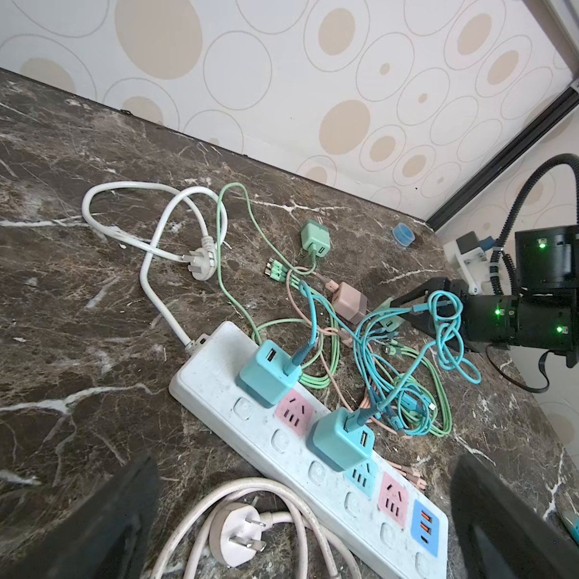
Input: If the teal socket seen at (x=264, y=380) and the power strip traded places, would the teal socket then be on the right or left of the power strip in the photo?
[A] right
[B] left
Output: A
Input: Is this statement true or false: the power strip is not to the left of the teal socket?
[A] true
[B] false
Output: A
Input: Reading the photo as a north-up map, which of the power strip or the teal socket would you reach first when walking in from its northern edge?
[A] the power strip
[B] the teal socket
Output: B
